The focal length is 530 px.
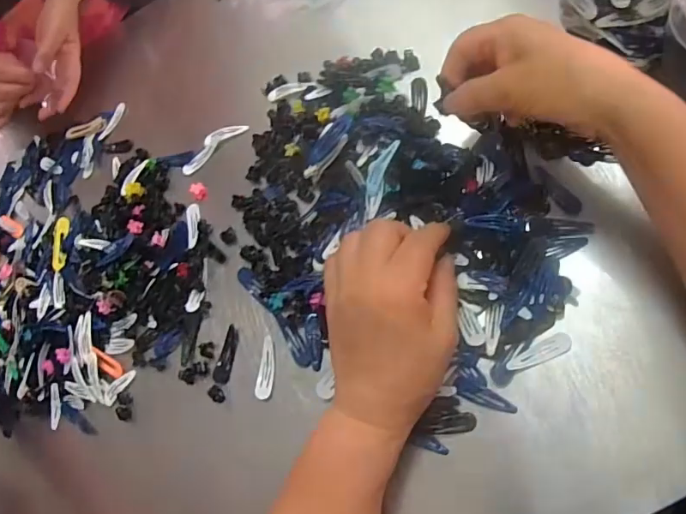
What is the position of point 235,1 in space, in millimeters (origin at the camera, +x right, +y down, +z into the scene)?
(-133, -281, 537)

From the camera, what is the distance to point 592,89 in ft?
0.84

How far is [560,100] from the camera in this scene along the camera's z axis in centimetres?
26.8

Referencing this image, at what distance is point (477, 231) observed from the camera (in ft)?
1.19

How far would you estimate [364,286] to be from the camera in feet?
1.02

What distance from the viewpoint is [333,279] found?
1.116 ft

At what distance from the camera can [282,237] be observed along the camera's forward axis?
415 mm

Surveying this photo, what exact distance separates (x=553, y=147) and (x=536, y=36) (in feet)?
0.38

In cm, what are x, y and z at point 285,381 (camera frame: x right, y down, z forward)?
(-4.5, 9.2, 38.4)

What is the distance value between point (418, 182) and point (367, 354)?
0.15m

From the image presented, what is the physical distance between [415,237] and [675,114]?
0.571ft

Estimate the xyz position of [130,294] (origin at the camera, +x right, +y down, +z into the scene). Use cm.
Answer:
(-18.9, 3.2, 43.8)

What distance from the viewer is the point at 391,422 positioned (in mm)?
297

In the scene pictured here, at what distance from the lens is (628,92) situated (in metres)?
0.25

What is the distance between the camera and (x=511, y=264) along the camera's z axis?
347 mm
